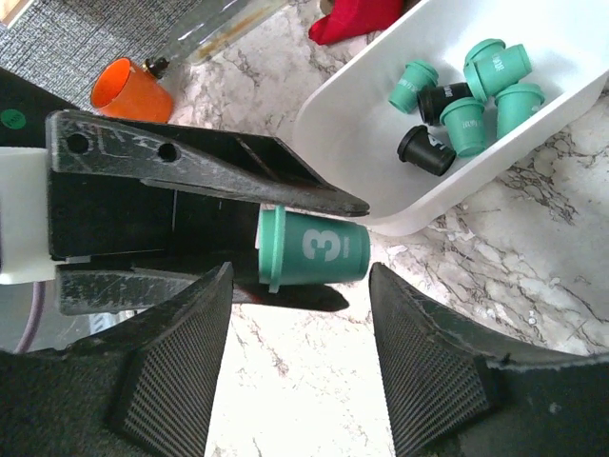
Of the surface at [376, 167] and the surface at [142, 134], the one sitting further away is the surface at [376, 167].
Seen from the camera, the surface at [364, 73] lies at a depth of fourteen inches.
From the surface at [256, 193] to the surface at [364, 73] it is ten inches.
Along the camera's viewing axis, the surface at [327, 135] is fifteen inches out.
Relative to the camera, the surface at [256, 193] sits at a depth of six inches.
The surface at [155, 20] sits twenty-four inches from the camera.
